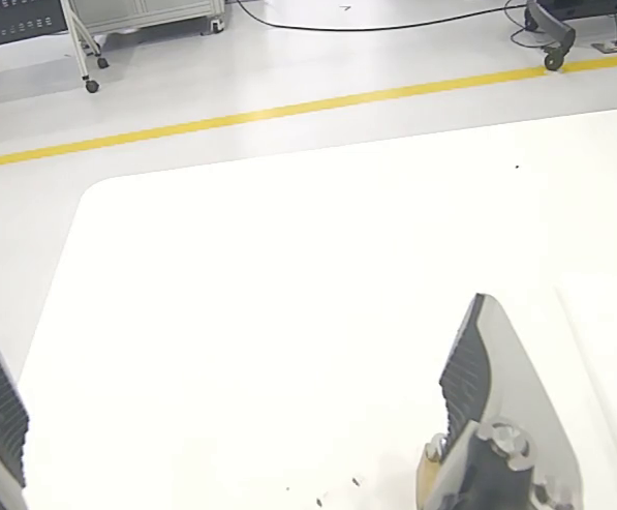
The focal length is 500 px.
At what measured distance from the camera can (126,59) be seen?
108.39 inches

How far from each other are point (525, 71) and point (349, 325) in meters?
2.18

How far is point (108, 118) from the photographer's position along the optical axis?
2.24m

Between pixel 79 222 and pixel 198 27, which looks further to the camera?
pixel 198 27

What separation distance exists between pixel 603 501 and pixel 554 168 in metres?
0.29

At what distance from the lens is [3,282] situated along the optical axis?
58.19 inches

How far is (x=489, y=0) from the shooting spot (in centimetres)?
279.2

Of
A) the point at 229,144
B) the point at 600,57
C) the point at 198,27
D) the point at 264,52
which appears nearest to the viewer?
the point at 229,144

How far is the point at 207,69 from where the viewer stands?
251.5 centimetres

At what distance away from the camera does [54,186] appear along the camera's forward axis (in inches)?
73.38

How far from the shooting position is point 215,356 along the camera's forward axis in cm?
34.6

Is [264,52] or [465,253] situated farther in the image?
[264,52]

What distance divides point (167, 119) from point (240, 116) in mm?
340

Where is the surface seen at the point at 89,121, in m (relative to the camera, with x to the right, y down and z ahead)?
(-1.037, -0.640, 2.239)

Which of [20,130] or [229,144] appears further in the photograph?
[20,130]

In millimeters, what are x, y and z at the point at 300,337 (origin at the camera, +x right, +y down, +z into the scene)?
(-6, 59, 355)

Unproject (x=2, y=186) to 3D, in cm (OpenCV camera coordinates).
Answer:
(-126.8, -29.0, 189.1)

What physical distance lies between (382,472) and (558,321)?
6.44 inches

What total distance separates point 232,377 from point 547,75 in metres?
2.24

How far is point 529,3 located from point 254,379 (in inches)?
92.59

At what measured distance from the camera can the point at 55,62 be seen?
283.7 centimetres

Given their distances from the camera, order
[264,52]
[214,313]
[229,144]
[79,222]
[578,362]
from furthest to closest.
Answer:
[264,52]
[229,144]
[79,222]
[214,313]
[578,362]

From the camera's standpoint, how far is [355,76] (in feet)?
7.59
